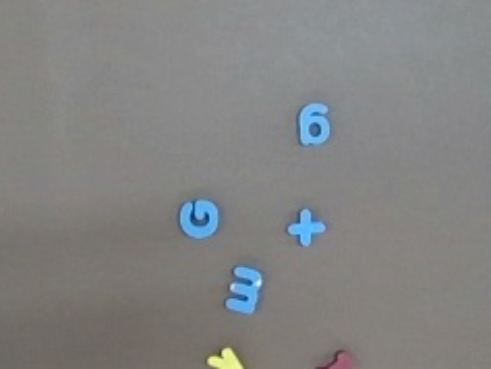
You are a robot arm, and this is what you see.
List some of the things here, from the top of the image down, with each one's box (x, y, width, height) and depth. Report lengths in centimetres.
1. blue plastic letter: [298, 104, 33, 41]; 65.0 cm
2. blue plastic letter: [178, 199, 42, 39]; 65.8 cm
3. blue plus sign: [288, 207, 39, 40]; 65.5 cm
4. blue plastic letter: [226, 265, 37, 50]; 66.1 cm

